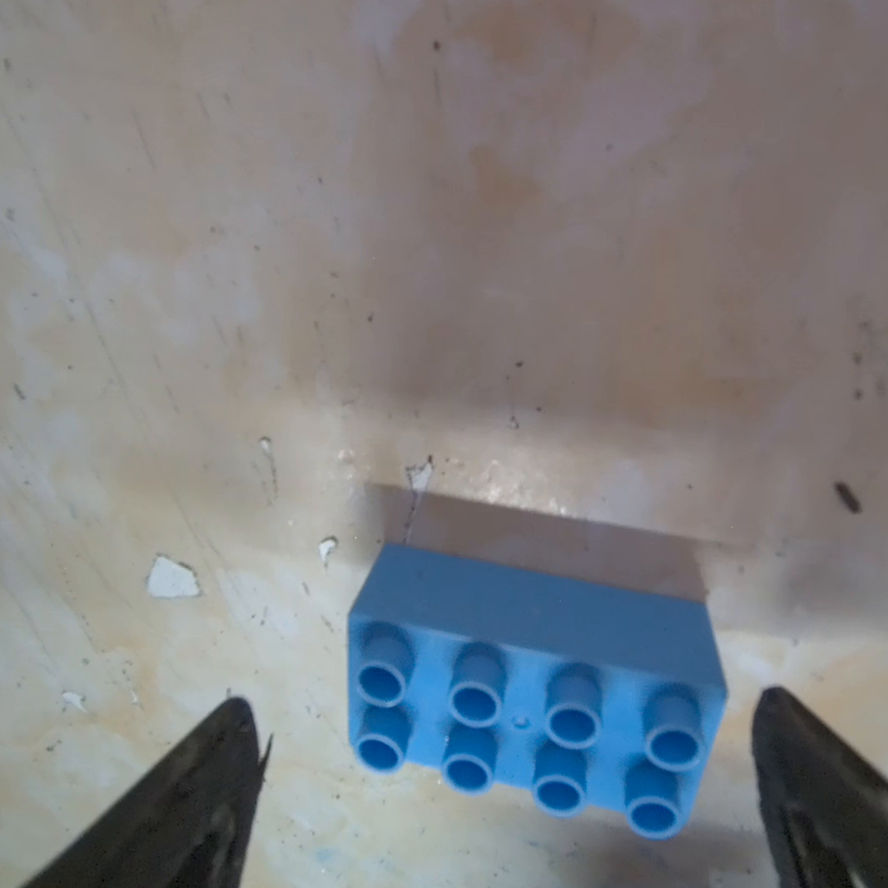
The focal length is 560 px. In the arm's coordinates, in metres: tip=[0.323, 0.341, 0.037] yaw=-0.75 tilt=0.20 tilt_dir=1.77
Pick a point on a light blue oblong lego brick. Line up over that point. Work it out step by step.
Light blue oblong lego brick: at (535, 694)
Spot straight below the gripper: (506, 719)
Gap right in the picture ≈ 0.004 m
Gap up in the picture ≈ 0.004 m
Picture right, in the arm's axes = (cos(yaw), sin(yaw)) = (cos(-0.75), sin(-0.75)) = (0.732, -0.682)
Picture up, in the arm's axes = (-sin(yaw), cos(yaw)) = (0.682, 0.732)
Move = gap right · picture right + gap up · picture up = 0.004 · (0.732, -0.682) + 0.004 · (0.682, 0.732) = (0.006, 0.000) m
New position = tip + move = (0.323, 0.341) + (0.006, 0.000) = (0.329, 0.341) m
Distance to move = √(0.006² + 0.000²) = 0.006 m
Already lined up (within 0.02 m)? 0.006 < 0.02, so yes
